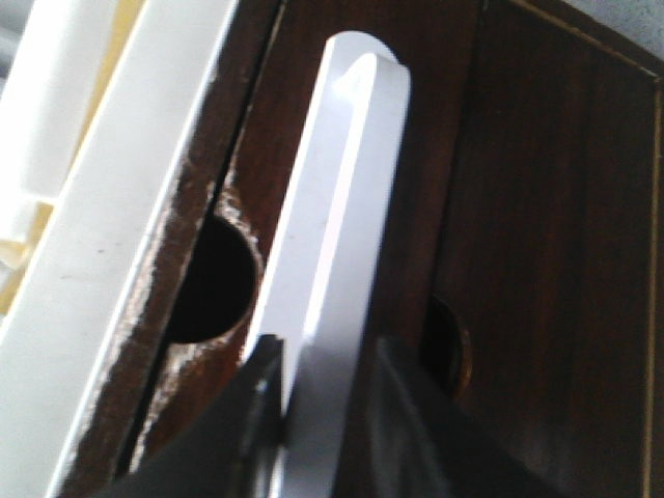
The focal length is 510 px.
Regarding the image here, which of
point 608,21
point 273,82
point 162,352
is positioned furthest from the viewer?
point 608,21

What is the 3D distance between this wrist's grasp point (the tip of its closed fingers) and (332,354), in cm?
0.4

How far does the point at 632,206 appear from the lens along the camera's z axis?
22.1cm

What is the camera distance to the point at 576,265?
0.671 ft

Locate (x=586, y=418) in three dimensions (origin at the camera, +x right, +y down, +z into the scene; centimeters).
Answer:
(9.4, 7.0, 19.1)

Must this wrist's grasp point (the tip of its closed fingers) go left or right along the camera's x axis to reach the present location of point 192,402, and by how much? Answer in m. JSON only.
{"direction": "left", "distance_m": 0.022}

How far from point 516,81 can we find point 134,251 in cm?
16.3

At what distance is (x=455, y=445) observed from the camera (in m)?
0.077

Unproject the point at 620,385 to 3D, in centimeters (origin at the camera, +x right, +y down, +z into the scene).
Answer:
(11.1, 6.1, 19.9)

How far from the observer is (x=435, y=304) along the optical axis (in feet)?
0.598

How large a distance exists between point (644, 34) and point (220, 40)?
242 millimetres

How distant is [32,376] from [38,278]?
1.07 inches

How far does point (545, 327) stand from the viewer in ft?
0.633

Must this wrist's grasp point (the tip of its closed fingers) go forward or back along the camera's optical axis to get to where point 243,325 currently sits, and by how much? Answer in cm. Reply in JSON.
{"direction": "forward", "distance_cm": 4.3}

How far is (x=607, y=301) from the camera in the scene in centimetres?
20.6

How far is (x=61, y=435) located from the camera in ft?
0.474

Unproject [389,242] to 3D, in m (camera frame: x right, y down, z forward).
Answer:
(0.020, 0.005, 0.176)

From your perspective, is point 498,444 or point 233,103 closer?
point 498,444

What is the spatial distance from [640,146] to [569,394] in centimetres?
11.7

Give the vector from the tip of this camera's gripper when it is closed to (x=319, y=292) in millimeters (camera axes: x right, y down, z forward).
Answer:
(-3, -18, 2)

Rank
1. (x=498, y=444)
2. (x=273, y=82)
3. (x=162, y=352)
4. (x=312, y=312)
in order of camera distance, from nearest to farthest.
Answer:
(x=498, y=444)
(x=312, y=312)
(x=162, y=352)
(x=273, y=82)

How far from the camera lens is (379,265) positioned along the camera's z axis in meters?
0.172

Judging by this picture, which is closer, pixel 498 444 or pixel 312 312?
pixel 498 444

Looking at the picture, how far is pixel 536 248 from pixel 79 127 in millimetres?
167

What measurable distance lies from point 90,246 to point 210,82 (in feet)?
0.211

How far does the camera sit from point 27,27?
0.540 ft

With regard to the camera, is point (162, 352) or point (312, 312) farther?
point (162, 352)
